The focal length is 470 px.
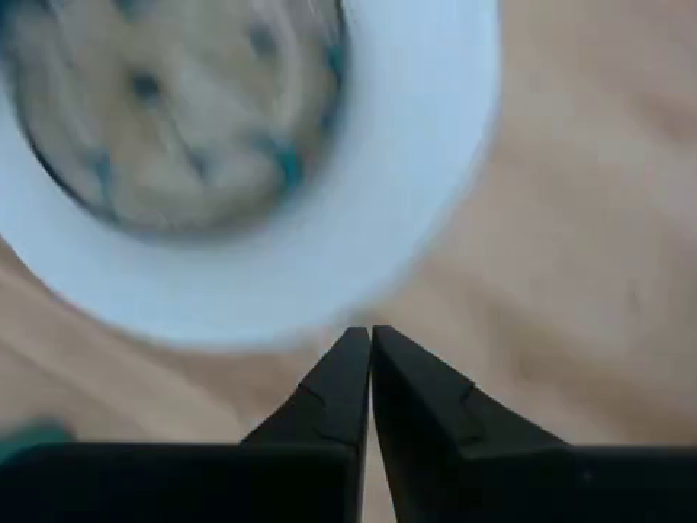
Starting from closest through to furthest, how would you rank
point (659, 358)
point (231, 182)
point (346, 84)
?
point (346, 84)
point (231, 182)
point (659, 358)

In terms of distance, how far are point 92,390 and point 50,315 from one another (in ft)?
0.21

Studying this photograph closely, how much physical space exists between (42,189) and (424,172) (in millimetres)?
265

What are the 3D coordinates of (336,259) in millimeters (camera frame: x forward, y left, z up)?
(318, 9, 1)

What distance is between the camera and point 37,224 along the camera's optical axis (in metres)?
0.32

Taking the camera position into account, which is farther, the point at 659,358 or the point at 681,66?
the point at 659,358

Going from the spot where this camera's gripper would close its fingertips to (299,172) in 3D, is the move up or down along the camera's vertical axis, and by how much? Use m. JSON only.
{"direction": "up", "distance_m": 0.074}

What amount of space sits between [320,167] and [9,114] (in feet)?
0.72

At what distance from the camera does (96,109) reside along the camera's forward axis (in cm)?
29.9

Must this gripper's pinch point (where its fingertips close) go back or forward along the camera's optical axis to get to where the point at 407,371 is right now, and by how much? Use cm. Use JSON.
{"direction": "back", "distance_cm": 3.0}

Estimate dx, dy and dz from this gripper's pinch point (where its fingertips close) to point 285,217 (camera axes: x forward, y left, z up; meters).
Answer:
(0.205, 0.047, 0.049)

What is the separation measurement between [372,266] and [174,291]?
0.460 ft

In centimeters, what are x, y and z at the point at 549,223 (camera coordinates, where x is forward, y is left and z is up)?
(31.5, -13.1, 2.5)

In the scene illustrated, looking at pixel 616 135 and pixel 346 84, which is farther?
pixel 616 135

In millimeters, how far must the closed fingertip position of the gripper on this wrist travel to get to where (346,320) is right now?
220

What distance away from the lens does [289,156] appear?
0.969ft

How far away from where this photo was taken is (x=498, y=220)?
1.036ft

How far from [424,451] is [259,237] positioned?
0.862 ft

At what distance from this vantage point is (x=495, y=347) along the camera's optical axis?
32.9 cm

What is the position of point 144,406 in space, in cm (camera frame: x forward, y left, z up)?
(34.4, 15.4, -10.9)

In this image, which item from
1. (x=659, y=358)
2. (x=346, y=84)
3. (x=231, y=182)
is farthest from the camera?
(x=659, y=358)

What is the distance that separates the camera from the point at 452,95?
11.84 inches

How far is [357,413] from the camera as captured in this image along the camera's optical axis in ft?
0.21

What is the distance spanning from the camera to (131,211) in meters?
0.30

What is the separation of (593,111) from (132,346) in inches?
13.85

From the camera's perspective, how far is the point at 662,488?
0.04m
